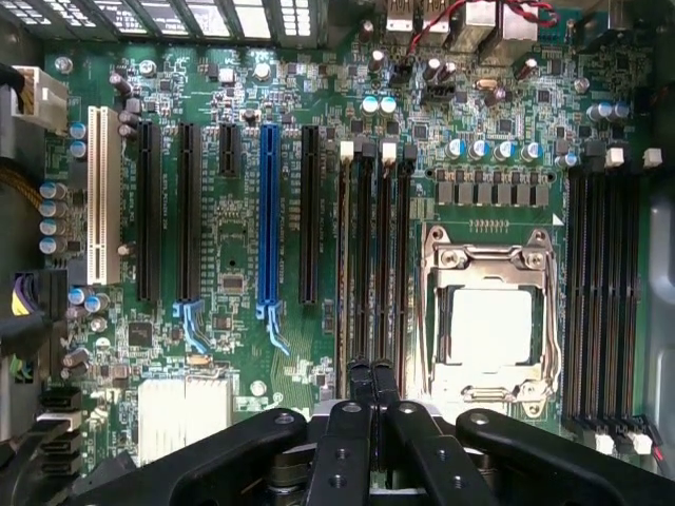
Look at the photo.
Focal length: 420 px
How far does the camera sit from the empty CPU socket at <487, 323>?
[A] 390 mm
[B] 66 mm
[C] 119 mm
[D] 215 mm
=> D
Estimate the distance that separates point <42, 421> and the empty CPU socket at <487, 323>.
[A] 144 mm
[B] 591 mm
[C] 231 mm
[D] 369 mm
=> C
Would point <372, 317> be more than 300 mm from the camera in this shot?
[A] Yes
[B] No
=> B
